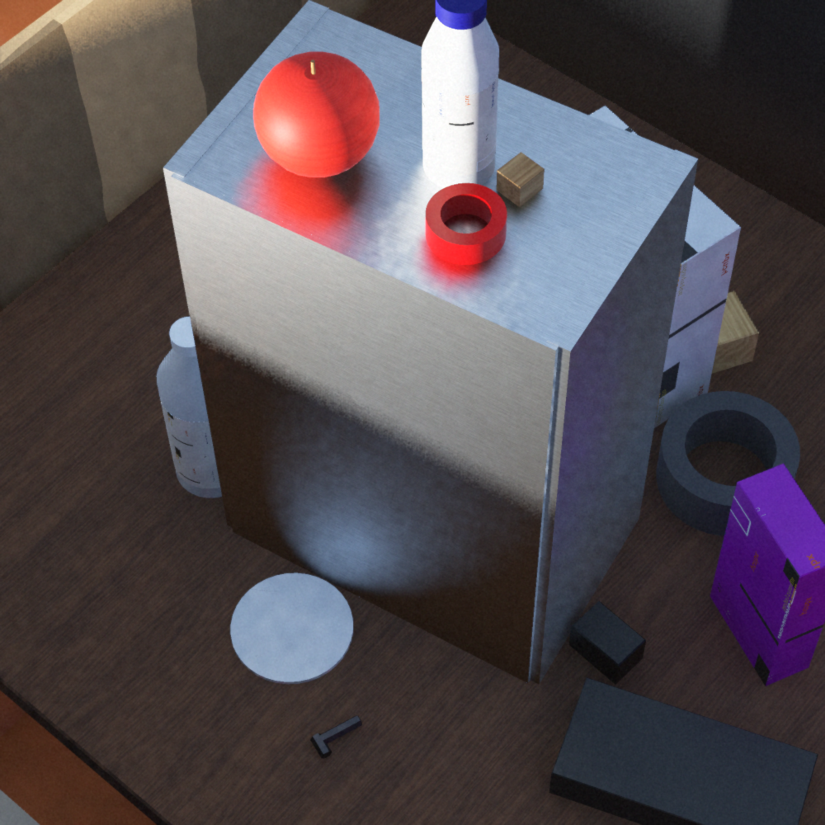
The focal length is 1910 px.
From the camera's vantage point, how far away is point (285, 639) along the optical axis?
153.6 cm

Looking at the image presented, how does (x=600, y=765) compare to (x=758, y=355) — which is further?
(x=758, y=355)

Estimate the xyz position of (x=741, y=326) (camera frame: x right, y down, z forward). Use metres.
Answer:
(0.286, -0.075, 1.659)

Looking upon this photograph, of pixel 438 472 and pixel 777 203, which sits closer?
pixel 438 472

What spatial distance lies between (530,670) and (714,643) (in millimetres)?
154

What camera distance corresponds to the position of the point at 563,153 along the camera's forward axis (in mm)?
1238

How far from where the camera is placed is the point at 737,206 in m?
1.794

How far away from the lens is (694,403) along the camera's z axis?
5.279ft

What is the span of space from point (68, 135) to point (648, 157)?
25.70 inches

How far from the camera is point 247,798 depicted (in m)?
1.464

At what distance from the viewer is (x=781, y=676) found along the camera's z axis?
1.509 m

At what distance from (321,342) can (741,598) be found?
42.5 cm

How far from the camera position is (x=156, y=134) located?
179.9cm

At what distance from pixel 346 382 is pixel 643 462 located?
1.014ft

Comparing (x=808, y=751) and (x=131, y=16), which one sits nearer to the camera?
(x=808, y=751)

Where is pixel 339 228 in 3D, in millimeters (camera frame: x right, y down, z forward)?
(-46, -117, 1204)

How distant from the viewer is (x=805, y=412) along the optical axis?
1.661 meters
